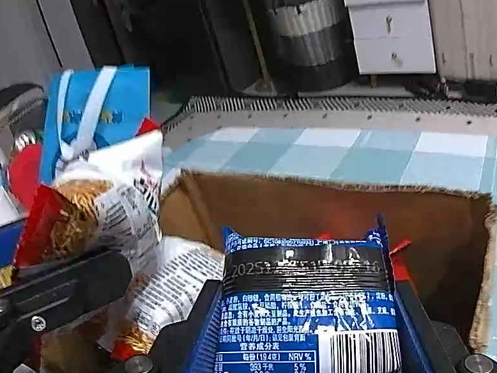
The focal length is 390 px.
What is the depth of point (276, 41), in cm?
245.1
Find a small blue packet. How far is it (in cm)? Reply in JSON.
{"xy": [308, 310], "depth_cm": 9.8}
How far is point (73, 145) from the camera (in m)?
0.58
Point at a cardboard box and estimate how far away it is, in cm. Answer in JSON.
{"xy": [450, 229], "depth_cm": 20.3}
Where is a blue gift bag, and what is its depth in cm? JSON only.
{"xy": [95, 108], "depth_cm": 56.4}
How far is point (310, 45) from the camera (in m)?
2.34
